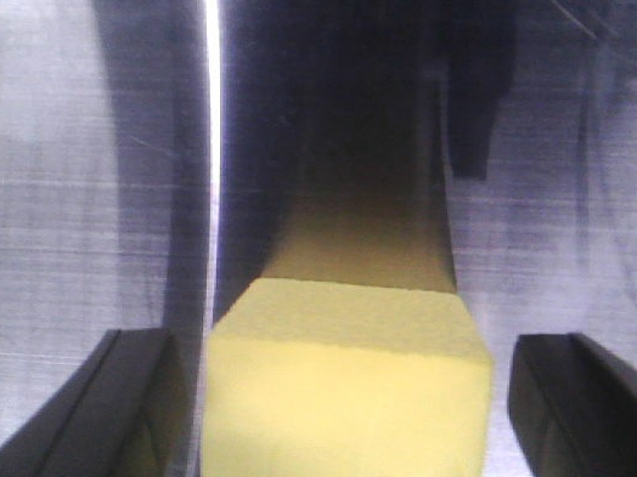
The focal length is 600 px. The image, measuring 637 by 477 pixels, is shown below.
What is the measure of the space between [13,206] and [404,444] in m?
0.141

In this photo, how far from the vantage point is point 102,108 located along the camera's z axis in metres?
0.181

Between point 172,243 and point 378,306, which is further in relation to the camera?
point 172,243

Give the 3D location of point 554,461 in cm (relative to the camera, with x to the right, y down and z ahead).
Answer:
(3.6, 3.4, 9.1)

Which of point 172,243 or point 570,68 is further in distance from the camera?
point 172,243

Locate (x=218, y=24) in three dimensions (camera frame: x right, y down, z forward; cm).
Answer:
(-2.9, -6.2, 17.3)

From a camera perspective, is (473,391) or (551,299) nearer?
(473,391)

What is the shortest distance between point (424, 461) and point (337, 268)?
75 millimetres

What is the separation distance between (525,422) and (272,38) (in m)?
0.123

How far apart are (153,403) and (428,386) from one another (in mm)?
53

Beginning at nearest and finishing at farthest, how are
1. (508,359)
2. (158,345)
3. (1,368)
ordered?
(158,345) → (508,359) → (1,368)

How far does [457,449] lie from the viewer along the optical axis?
0.390 feet

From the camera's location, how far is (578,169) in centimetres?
17.0

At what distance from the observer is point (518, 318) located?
179mm

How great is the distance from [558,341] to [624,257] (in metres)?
0.081

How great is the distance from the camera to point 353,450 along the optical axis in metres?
0.120

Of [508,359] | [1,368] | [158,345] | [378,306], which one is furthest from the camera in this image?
[1,368]

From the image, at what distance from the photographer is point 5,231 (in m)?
0.192

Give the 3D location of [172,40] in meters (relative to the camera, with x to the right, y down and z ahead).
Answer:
(-0.043, -0.058, 0.175)

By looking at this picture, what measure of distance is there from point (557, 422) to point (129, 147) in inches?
5.57

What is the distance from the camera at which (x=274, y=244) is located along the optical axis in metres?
0.183

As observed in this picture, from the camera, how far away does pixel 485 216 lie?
175 millimetres

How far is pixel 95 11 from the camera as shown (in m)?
0.175
